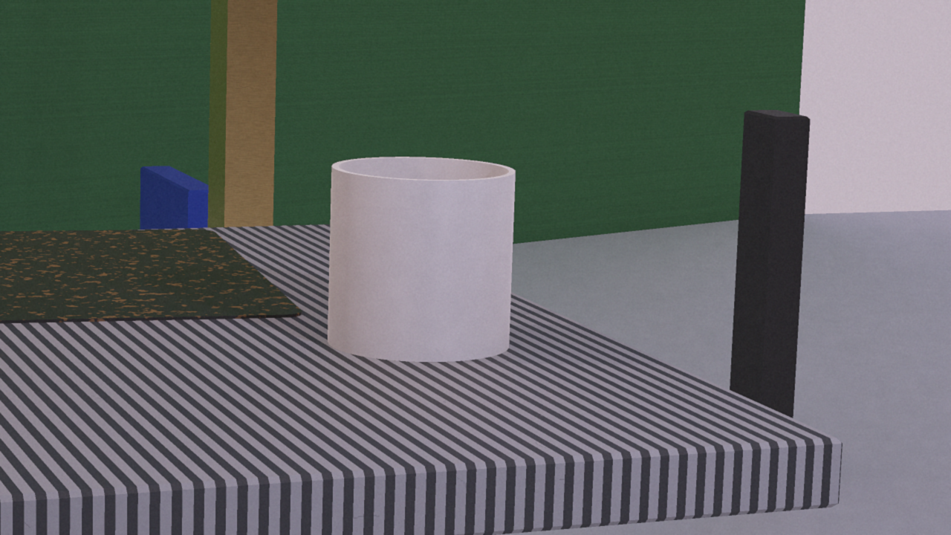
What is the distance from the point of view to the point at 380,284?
1.048 m

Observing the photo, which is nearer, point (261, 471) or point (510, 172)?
point (261, 471)

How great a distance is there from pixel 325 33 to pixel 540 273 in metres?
0.743

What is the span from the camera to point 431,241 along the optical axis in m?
1.042

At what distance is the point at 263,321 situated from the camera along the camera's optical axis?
1.131m

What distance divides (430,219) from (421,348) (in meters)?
0.058

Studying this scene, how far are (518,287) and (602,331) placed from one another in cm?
50.7

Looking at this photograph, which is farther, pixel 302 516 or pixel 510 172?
pixel 510 172

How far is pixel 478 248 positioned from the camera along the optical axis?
1.051 meters

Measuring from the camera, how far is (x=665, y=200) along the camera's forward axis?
245.01 inches

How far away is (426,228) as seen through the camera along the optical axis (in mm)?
1041

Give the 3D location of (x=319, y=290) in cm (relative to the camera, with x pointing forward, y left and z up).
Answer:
(121.9, 8.1, -1.2)

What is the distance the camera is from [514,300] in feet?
3.965

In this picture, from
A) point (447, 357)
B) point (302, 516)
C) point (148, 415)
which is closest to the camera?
point (302, 516)

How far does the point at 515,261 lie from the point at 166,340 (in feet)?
14.897

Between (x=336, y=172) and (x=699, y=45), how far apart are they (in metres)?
5.229

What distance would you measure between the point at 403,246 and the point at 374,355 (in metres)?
0.052

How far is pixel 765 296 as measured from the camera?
11.643 ft

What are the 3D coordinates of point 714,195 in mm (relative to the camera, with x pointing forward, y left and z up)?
(6348, -643, 195)

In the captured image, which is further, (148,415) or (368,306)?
(368,306)

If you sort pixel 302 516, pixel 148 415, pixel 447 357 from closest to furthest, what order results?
1. pixel 302 516
2. pixel 148 415
3. pixel 447 357

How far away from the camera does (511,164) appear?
19.150 ft

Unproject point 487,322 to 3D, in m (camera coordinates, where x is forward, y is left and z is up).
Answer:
(1.062, -0.005, -0.025)
